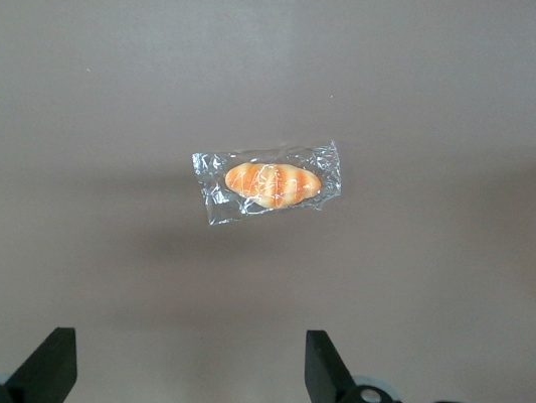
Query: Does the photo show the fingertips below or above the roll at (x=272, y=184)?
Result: Below.
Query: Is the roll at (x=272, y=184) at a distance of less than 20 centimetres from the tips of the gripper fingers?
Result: No.
